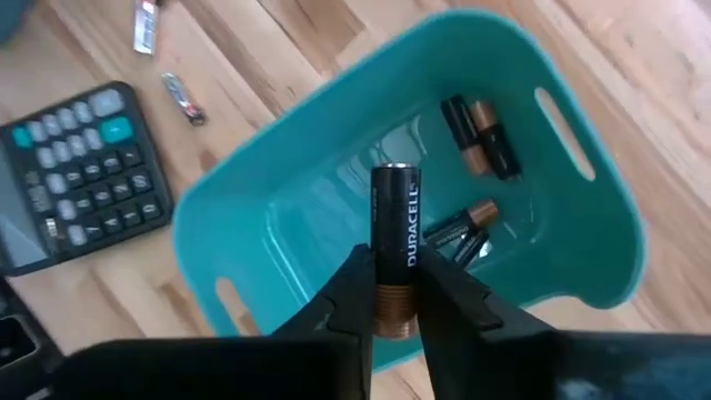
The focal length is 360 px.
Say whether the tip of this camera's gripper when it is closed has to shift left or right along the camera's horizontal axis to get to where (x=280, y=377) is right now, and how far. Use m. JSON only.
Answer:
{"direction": "left", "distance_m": 0.019}

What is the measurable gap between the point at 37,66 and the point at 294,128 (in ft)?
0.932

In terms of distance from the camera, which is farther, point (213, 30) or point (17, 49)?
point (17, 49)

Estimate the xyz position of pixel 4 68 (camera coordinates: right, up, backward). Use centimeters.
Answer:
(-31.4, 11.7, -31.6)

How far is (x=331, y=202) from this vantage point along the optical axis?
0.256 m

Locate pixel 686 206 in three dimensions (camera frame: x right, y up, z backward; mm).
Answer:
(186, -3, -206)

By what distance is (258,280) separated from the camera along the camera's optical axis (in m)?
0.244

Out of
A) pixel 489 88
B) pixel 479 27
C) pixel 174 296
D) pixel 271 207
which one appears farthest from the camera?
pixel 174 296

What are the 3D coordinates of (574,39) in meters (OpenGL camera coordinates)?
(0.124, 0.095, -0.209)

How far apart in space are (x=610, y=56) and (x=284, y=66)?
0.203 metres

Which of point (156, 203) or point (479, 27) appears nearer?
point (479, 27)

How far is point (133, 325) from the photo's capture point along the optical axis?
0.315m

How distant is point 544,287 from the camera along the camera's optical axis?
0.610 ft

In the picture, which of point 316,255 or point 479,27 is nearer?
point 479,27

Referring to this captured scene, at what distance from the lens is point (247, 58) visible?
260mm

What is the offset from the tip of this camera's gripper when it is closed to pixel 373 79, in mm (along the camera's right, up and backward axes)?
(-5, 78, -68)

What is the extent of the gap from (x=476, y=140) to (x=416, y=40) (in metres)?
0.077

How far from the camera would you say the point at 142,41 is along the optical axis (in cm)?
26.8

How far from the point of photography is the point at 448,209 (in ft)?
0.778

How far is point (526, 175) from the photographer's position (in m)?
0.218

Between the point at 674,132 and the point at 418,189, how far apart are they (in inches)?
7.71

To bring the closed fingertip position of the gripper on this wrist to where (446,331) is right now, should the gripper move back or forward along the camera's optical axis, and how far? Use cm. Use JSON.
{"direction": "back", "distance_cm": 3.6}

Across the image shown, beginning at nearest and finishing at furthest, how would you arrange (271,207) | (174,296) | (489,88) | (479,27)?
(479,27), (489,88), (271,207), (174,296)

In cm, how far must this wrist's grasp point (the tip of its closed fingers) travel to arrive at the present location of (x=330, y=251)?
15.6

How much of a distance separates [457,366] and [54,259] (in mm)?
342

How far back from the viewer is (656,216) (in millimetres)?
210

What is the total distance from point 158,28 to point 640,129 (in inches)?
13.26
